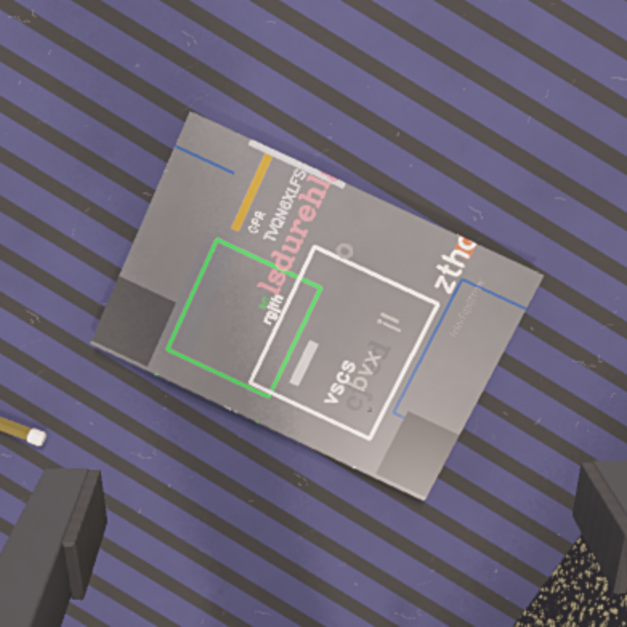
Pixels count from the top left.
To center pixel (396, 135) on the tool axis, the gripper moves 57 millimetres right and 4 millimetres up.
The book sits 272 millimetres from the gripper's fingertips.
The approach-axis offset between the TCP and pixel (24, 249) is 287 millimetres.
